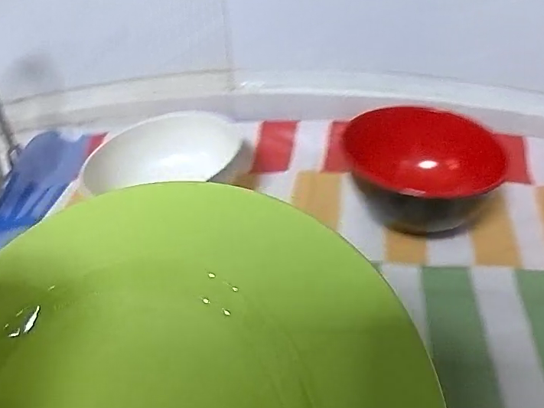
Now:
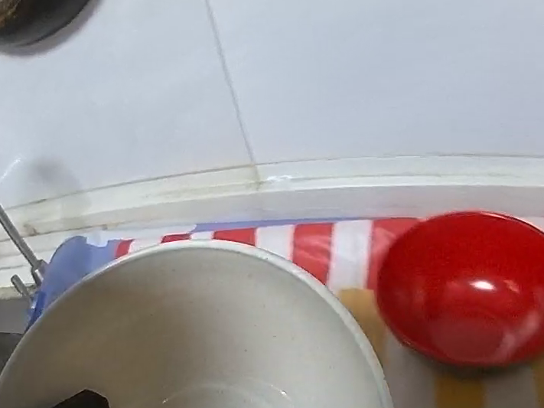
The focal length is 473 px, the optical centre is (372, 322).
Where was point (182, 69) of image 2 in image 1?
out of view
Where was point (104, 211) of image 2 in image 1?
[81, 109]
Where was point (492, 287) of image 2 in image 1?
[437, 166]
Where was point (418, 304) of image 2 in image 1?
[372, 173]
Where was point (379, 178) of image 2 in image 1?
[340, 89]
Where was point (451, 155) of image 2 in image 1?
[404, 75]
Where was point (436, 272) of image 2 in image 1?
[390, 147]
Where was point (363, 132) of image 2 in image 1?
[332, 48]
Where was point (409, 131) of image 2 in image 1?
[371, 50]
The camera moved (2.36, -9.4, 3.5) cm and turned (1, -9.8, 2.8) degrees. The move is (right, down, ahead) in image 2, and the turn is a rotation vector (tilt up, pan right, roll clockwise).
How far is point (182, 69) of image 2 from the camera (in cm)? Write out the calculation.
In image 1: out of view, so can't triangulate
Depth ≈ 31.1 cm
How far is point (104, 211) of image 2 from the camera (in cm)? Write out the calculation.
In image 1: (81, 109)
Lens distortion: too large to triangulate
Depth ≈ 41.5 cm
